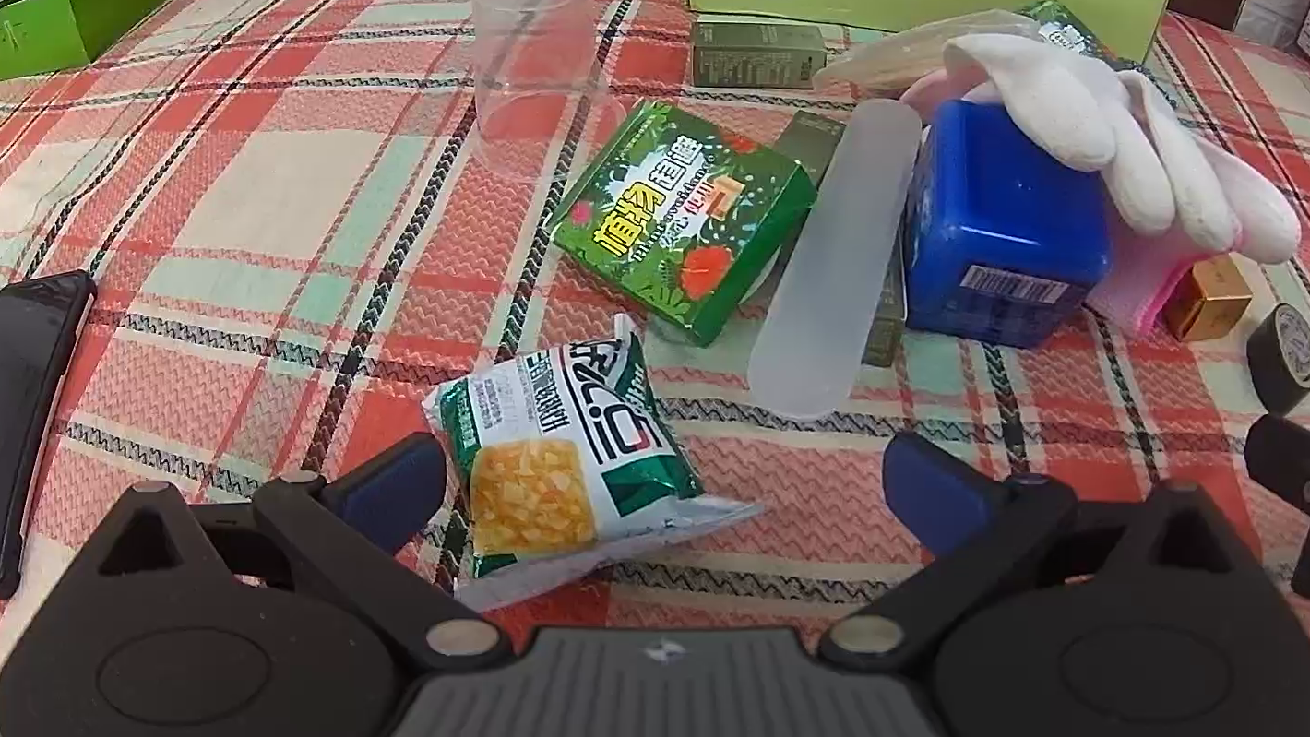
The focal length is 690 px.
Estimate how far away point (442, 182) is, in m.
0.264
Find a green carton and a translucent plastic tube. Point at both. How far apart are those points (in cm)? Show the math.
Green carton: pixel (681, 210), depth ≈ 21.0 cm
Translucent plastic tube: pixel (809, 344), depth ≈ 17.2 cm
Gap across the image ≈ 4.9 cm
Depth gap = 21.0 − 17.2 = 3.8 cm
Straight-line distance = √(gap across the image² + depth gap²) = √(4.9² + 3.8²) = 6.2 cm
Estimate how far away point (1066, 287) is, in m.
0.170
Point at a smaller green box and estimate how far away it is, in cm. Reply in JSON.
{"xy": [737, 53], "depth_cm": 29.5}
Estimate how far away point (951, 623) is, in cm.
6.1
